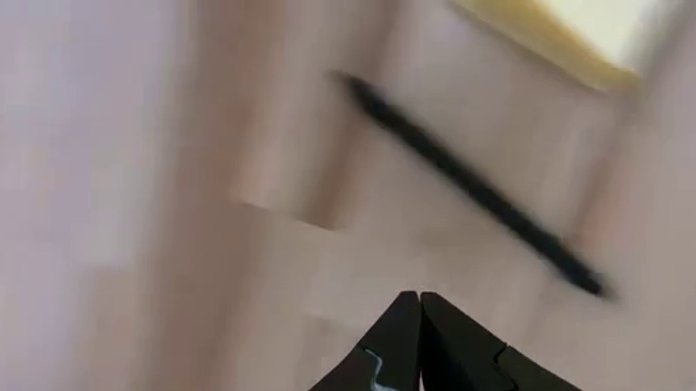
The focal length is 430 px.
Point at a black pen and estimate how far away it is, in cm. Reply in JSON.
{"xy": [380, 110], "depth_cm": 16.9}
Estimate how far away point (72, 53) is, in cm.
17.0
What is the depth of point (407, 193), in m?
0.179
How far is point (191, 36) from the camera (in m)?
0.168
